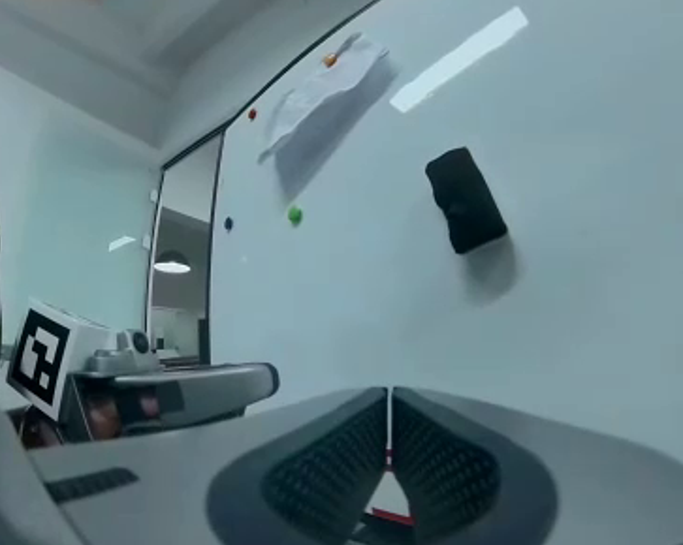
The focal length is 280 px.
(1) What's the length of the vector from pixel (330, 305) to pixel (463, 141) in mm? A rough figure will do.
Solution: ~289 millimetres
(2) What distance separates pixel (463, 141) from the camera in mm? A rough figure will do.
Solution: 311 millimetres.
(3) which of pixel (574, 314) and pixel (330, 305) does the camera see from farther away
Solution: Pixel (330, 305) is the more distant one.
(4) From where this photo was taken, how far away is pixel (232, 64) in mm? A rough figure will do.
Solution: 1941 millimetres from the camera.
